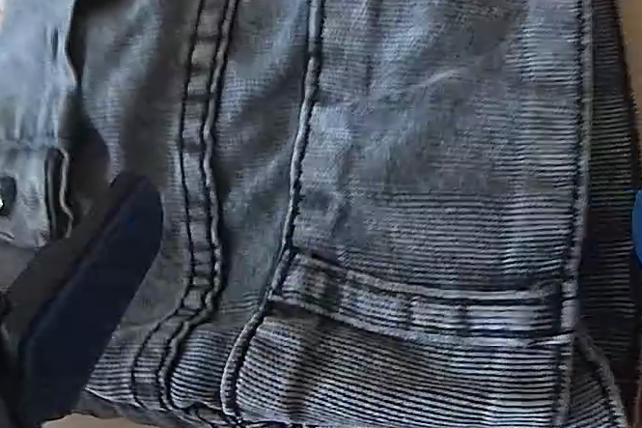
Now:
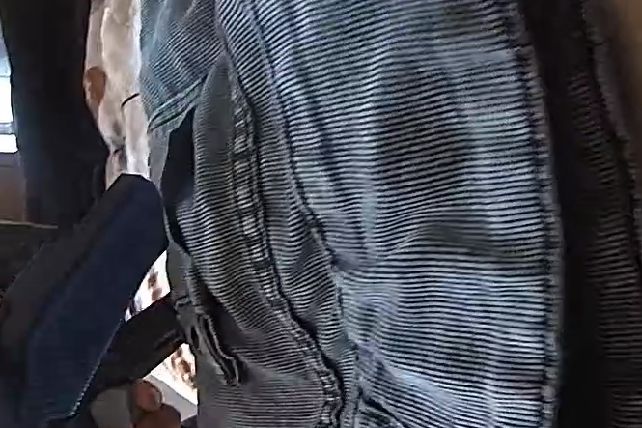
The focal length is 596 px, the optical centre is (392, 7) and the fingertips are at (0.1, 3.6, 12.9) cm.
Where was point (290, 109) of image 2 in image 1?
out of view
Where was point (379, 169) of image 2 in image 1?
[438, 8]
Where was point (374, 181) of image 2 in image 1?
[427, 16]
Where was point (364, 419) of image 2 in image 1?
[307, 273]
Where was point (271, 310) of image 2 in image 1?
[177, 154]
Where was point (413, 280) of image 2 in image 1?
[433, 116]
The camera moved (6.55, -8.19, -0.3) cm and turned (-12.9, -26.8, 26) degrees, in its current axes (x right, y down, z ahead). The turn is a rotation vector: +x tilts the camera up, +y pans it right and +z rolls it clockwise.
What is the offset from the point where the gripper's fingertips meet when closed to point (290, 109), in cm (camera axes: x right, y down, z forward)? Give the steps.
Same point in image 1: out of view, so can't triangulate
Estimated depth ≈ 14.3 cm
Right of the camera = (x - centre x) · depth / focal length = (290 - 392) · 14.3 / 596 = -2.4 cm
Down from the camera = (y - centre y) · depth / focal length = (109 - 7) · 14.3 / 596 = 2.4 cm
From the fingertips = (right, down, depth) - fingertips = (-2.4, 2.4, 14.3) - (0.1, 3.6, 12.9) = (-2.5, -1.2, 1.4) cm
Between the fingers? no
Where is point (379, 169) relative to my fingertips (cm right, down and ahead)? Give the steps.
Same point in image 1: (438, 8)
Lens distortion: small
Corrected for the turn = (438, 8) rotated by (12.9, 26.8, -26) degrees = (710, -234)
Parallax in y = -234 - 169 = -403 px
Pixels from centre = -234 - 7 = -241 px
Depth = (focal length · move down - pixels from centre · move ahead) / parallax = (596 · (-8.19) - (-241) · (-0.3)) / (-403) = (-4881.24 - 72.3) / (-403) = -4953.54 / (-403) = 12.3 cm
Right of the camera = (x - centre x) · depth / focal length = (379 - 392) · 12.3 / 596 = -0.3 cm
Down from the camera = (y - centre y) · depth / focal length = (169 - 7) · 12.3 / 596 = 3.3 cm
From the fingertips = (right, down, depth) - fingertips = (-0.3, 3.3, 12.3) - (0.1, 3.6, 12.9) = (-0.4, -0.3, -0.6) cm
Between the fingers? yes
